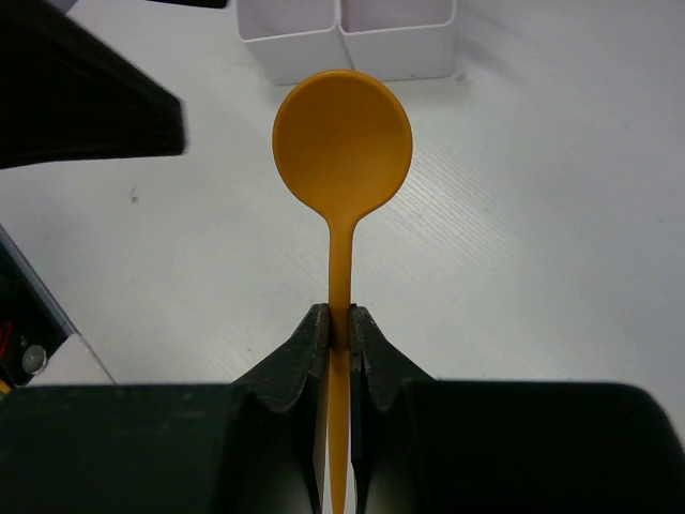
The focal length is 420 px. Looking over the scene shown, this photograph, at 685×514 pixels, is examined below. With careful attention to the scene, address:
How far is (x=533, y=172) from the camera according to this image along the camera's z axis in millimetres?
354

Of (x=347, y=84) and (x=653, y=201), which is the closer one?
(x=347, y=84)

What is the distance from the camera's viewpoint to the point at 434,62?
0.37 meters

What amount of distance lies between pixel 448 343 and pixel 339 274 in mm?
237

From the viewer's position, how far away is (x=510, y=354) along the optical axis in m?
0.33

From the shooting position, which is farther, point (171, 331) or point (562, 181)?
point (171, 331)

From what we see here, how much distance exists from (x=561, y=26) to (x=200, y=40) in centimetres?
37.4

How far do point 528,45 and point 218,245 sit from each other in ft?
1.13

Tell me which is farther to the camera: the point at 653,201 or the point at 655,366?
the point at 653,201

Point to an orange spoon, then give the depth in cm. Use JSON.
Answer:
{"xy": [343, 134], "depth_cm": 12.1}

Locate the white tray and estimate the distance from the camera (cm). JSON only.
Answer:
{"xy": [338, 47], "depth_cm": 37.1}

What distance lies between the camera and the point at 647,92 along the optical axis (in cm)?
34.4

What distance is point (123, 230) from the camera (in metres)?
0.45

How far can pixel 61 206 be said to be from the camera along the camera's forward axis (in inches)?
18.78

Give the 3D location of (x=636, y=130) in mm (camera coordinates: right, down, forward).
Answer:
(243, -102, 340)

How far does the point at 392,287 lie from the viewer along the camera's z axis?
36.4cm

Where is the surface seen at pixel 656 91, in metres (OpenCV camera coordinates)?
(0.261, -0.134, 0.342)

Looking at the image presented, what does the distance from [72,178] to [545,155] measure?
499 millimetres

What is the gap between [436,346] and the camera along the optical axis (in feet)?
1.13
